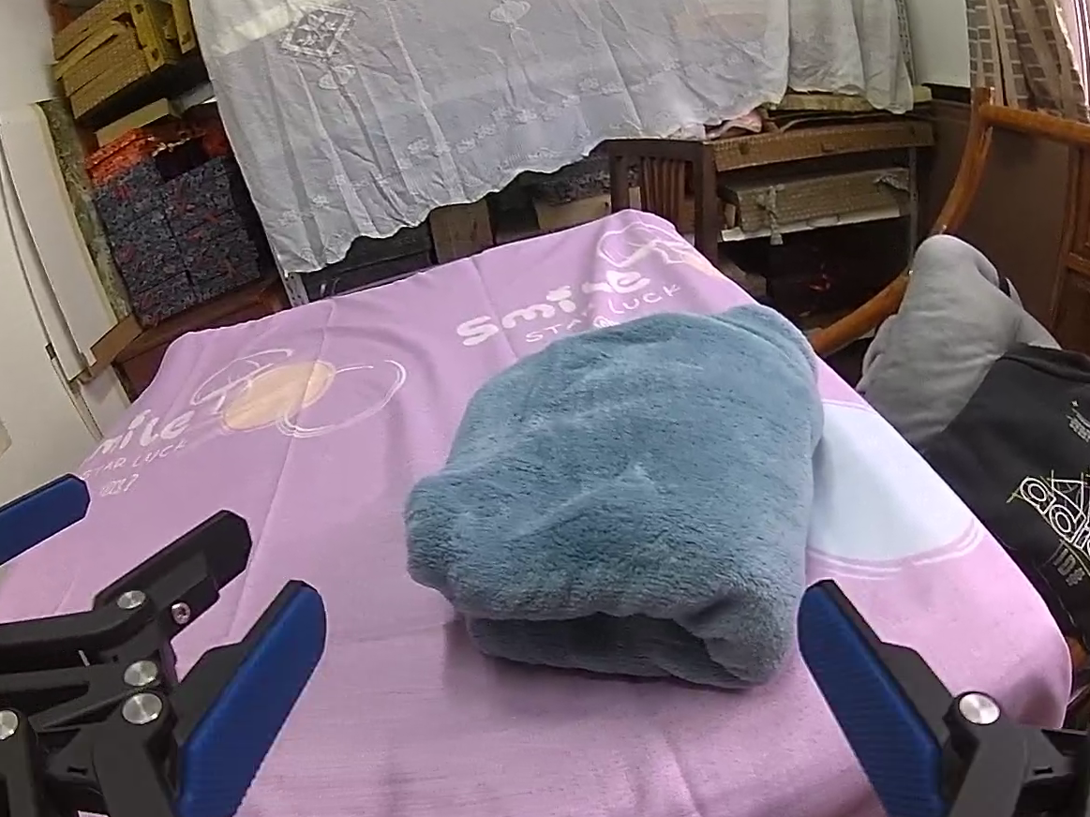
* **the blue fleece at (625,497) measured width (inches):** 6.9
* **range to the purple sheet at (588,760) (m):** 0.217
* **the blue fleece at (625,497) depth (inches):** 8.8
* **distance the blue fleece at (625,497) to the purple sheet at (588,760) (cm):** 11.6
